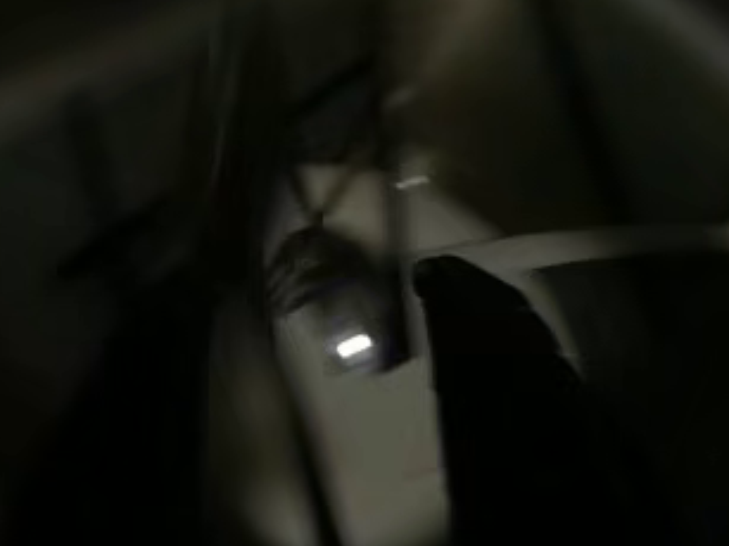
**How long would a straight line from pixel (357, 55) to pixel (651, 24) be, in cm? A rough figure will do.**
about 17 centimetres

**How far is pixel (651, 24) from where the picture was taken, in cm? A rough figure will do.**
about 54 centimetres

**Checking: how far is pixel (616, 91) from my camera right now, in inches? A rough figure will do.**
about 21 inches

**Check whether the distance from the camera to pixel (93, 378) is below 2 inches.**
no

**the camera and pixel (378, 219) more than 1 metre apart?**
no

